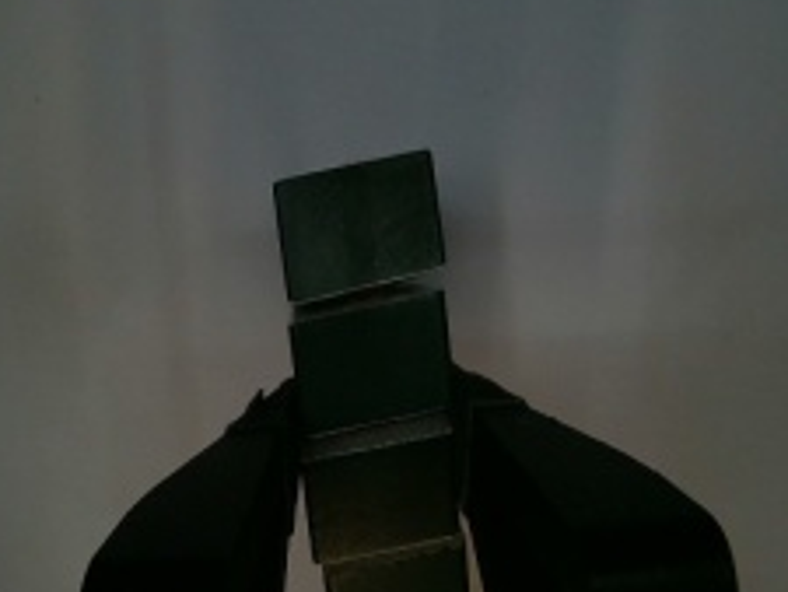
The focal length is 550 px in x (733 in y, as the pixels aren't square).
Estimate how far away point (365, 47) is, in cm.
16.8
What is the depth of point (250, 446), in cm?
10.4
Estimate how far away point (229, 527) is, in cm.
8.1
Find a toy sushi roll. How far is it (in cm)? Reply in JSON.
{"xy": [362, 239], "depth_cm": 11.9}
